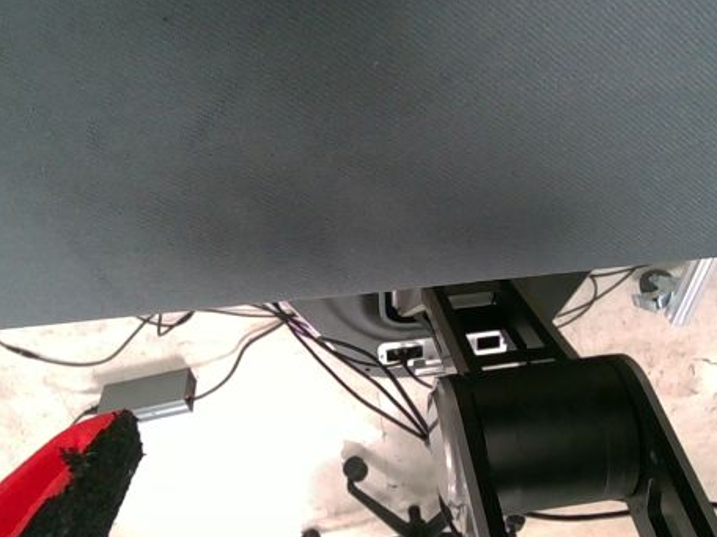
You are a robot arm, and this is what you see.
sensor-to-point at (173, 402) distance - 1.340 m
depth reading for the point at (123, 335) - 1.317 m
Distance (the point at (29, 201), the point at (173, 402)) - 1.265 m
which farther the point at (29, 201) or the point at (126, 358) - the point at (126, 358)
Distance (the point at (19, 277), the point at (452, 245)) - 0.120 m
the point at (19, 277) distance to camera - 0.169 m
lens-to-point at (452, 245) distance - 0.176 m
